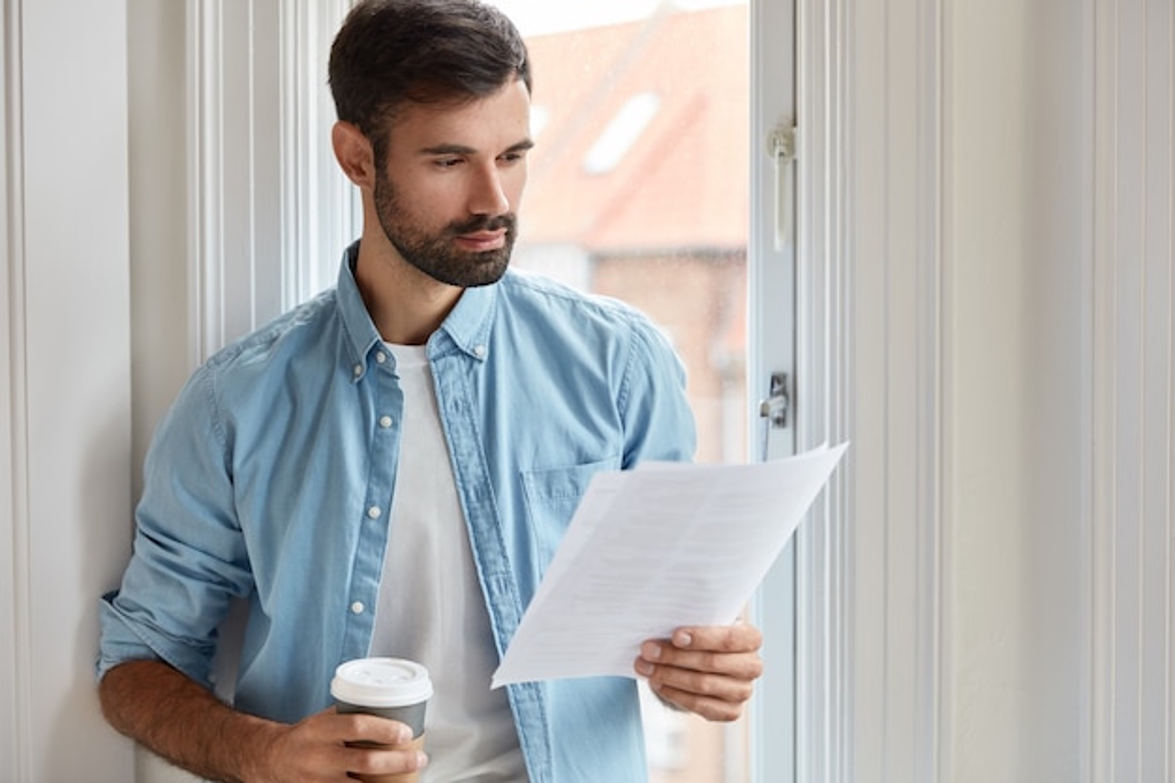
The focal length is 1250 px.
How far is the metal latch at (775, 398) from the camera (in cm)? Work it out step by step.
Opposite edges: (782, 372), (773, 426)
Actual size ≈ 6.1 cm
Size in pixels = √((782 - 773)² + (426 - 372)²) = 55 px
Depth = focal length × actual size / size in pixels = 1250 × 6.1 / 55 = 138.6 cm
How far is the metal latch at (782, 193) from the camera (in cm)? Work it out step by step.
Opposite edges: (781, 120), (780, 250)
Actual size ≈ 14.2 cm
Size in pixels = √((781 - 780)² + (250 - 120)²) = 130 px
Depth = focal length × actual size / size in pixels = 1250 × 14.2 / 130 = 136.5 cm
